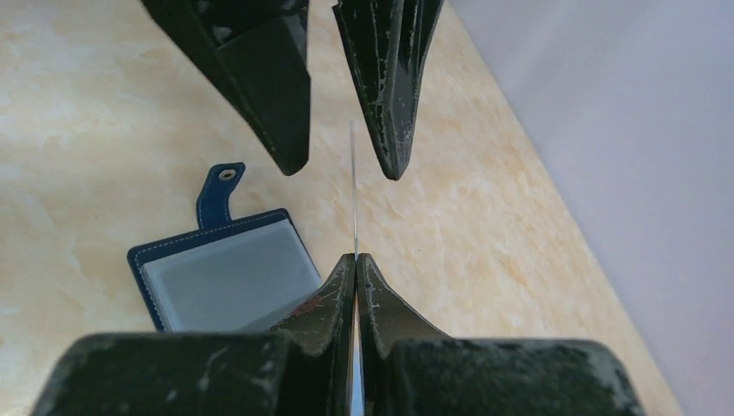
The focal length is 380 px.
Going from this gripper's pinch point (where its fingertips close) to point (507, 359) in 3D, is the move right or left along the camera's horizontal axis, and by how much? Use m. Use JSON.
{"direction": "right", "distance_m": 0.016}

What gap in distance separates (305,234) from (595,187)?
50.8 centimetres

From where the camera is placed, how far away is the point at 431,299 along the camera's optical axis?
326mm

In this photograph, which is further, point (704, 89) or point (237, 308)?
point (704, 89)

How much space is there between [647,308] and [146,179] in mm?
667

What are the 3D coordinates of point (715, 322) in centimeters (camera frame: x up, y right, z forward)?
(-15.2, 47.4, 50.4)

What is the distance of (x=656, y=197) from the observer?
52.7 cm

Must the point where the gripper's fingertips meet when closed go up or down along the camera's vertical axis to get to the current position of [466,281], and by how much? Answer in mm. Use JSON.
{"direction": "down", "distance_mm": 48}

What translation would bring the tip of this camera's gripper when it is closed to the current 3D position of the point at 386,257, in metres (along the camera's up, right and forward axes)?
(-0.019, 0.020, 0.166)

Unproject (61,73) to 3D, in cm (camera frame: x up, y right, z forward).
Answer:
(8.1, -18.1, 22.0)

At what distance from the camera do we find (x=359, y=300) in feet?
0.322

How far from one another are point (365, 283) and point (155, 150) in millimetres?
193

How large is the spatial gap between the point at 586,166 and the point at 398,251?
0.422 meters

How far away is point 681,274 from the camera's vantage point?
52.0 cm

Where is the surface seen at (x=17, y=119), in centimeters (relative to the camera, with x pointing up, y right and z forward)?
(4.8, -18.5, 19.6)

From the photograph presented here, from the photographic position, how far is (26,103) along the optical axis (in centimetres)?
20.2

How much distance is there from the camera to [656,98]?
0.509m

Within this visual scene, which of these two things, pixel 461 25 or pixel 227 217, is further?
pixel 461 25

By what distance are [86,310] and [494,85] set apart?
64.5 centimetres

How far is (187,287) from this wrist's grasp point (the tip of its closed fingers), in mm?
111

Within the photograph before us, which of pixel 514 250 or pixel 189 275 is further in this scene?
pixel 514 250

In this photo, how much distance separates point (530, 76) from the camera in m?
0.621

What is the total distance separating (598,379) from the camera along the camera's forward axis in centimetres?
3.1

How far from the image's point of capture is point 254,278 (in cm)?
22.7

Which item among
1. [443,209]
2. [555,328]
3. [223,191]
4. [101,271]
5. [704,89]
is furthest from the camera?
[704,89]

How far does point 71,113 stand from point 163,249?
0.316 feet

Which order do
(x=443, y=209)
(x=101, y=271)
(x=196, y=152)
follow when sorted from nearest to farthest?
1. (x=101, y=271)
2. (x=196, y=152)
3. (x=443, y=209)
